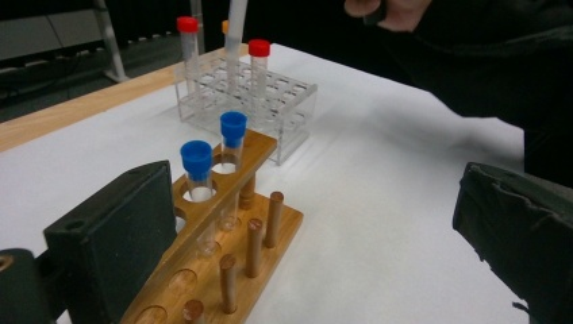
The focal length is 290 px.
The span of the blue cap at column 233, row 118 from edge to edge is 15 mm.
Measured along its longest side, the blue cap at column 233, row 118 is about 22 mm.
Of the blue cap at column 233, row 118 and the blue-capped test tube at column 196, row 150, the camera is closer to the blue-capped test tube.
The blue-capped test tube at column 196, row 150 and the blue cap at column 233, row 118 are 38 mm apart.
